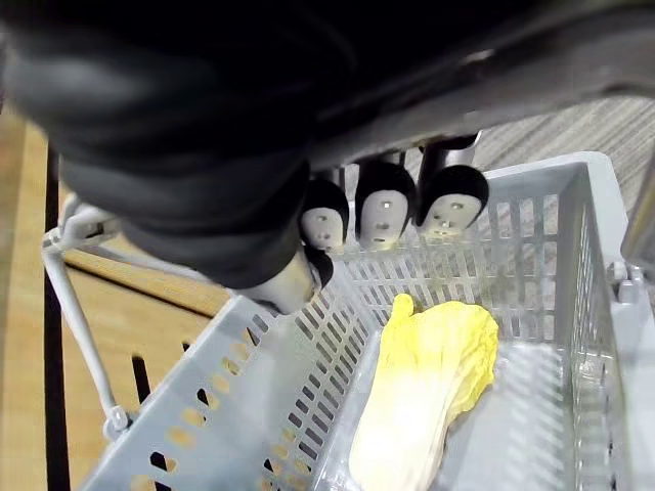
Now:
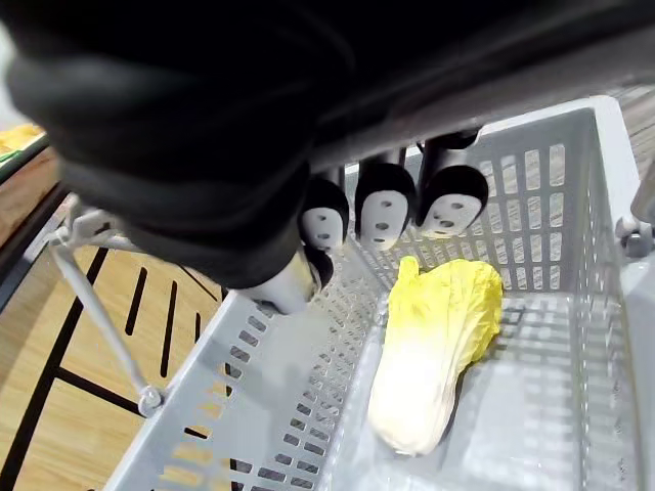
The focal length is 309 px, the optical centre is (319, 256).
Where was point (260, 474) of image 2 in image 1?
hidden
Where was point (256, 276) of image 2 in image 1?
on the gripper
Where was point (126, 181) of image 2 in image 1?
on the gripper
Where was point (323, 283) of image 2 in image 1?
on the gripper
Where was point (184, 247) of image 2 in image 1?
on the gripper
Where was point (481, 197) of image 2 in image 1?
on the gripper
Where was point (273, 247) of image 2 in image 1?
on the gripper
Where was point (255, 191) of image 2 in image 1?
on the gripper
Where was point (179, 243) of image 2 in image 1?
on the gripper
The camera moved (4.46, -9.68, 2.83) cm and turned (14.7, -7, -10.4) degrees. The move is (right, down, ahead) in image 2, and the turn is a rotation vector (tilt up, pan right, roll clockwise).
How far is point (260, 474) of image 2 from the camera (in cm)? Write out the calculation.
Same point in image 1: hidden, so can't triangulate
Estimated depth ~ 25.0 cm
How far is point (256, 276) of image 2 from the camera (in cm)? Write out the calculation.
Same point in image 1: it moves with the camera, so can't triangulate
Estimated depth ~ 7.7 cm
